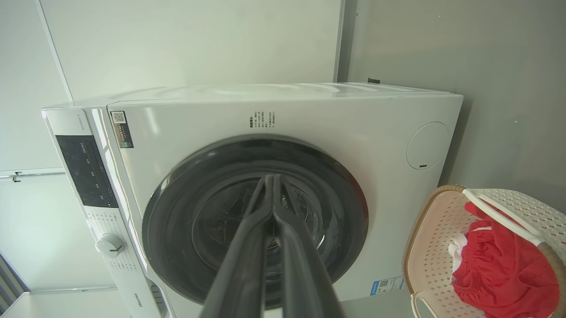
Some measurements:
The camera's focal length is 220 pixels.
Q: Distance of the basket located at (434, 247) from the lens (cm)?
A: 49.3
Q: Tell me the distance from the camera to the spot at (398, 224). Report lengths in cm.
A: 57.5
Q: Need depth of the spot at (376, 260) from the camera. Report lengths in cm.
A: 62.4
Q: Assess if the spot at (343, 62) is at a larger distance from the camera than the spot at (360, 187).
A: Yes
